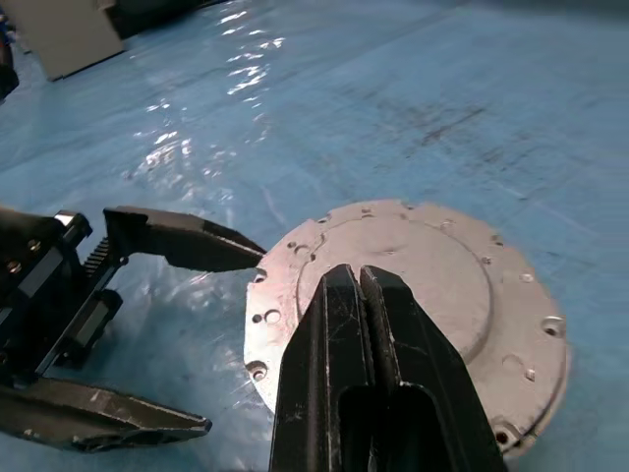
Prompt: Which has the lower depth value, the point at <396, 169> or the point at <465, 264>?
Response: The point at <465, 264>.

Prompt: I'd like the distance from the camera to the point at <24, 396>. Measure in m. Roughly is fine.
Response: 0.12 metres.

Prompt: I want to know how far the round silver-grey lid near <432, 296> is from the point at <396, 169>. Measure in m. Roughly is fine.
Response: 0.14 metres.

Prompt: Distance between the point at <162, 174> and the point at <24, 396> please
Measure in m. Roughly is fine.
Response: 0.21 metres.

